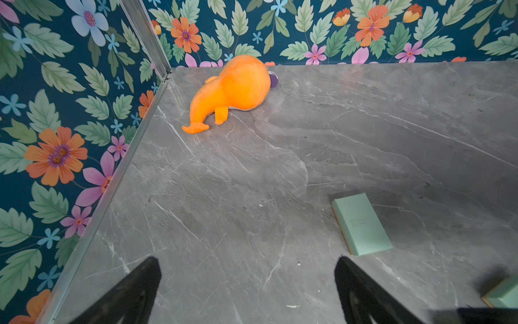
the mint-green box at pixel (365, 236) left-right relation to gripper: right
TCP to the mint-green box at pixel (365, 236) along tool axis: 13 centimetres
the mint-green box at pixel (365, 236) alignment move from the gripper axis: right by 17 centimetres / down by 13 centimetres
